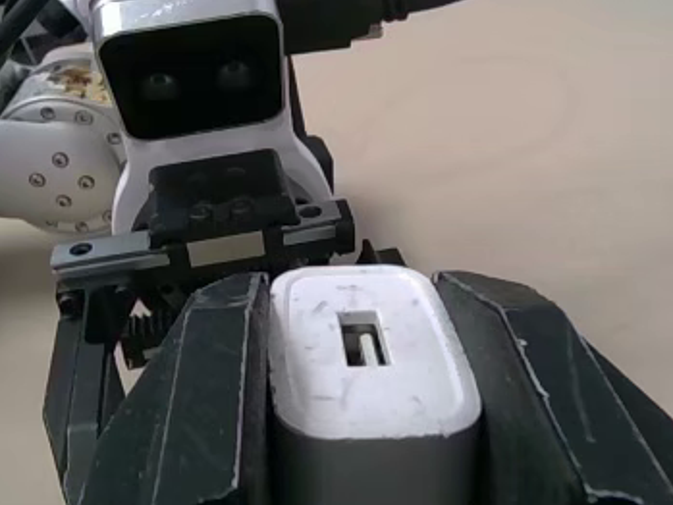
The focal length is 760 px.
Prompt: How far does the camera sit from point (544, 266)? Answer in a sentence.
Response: The depth of point (544, 266) is 0.27 m.

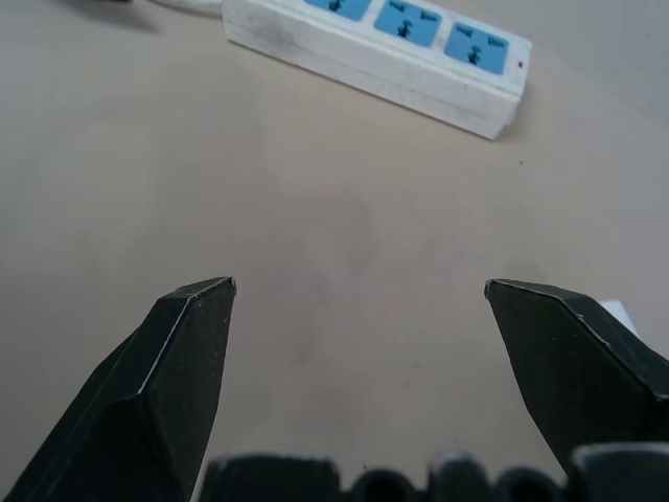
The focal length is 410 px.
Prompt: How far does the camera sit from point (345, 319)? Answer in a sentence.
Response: The depth of point (345, 319) is 0.17 m.

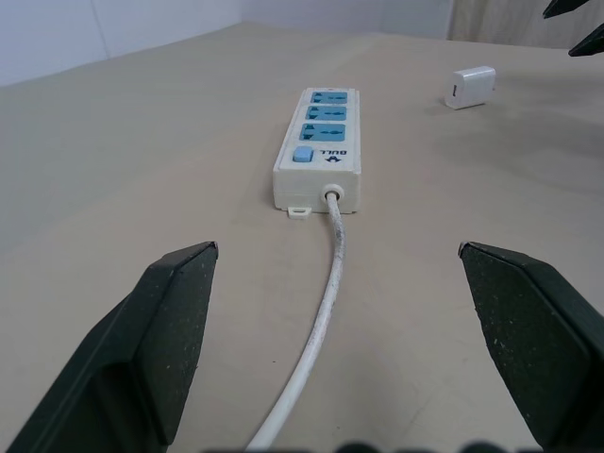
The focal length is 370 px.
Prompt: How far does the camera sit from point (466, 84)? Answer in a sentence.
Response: The depth of point (466, 84) is 0.37 m.

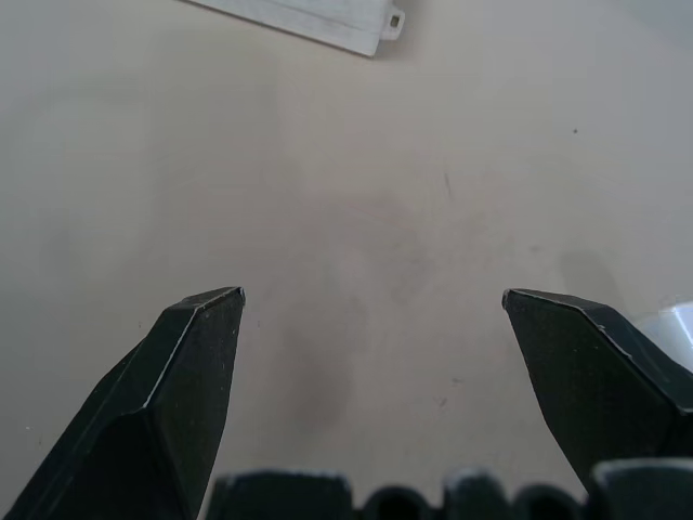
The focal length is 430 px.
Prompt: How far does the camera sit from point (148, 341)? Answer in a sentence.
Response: The depth of point (148, 341) is 0.07 m.

